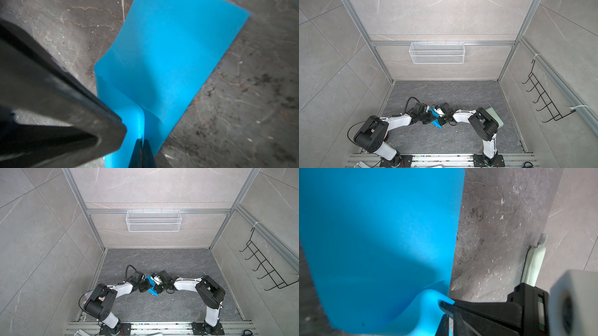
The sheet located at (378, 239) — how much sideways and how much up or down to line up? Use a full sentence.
In the plane normal to the approach direction, the tool must move to align with the sheet located at (378, 239) by 4.6 centimetres left and 6.4 centimetres up.
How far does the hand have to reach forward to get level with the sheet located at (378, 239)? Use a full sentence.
In the gripper's forward direction, the gap from the tips to the sheet located at (378, 239) measures 0.8 centimetres.
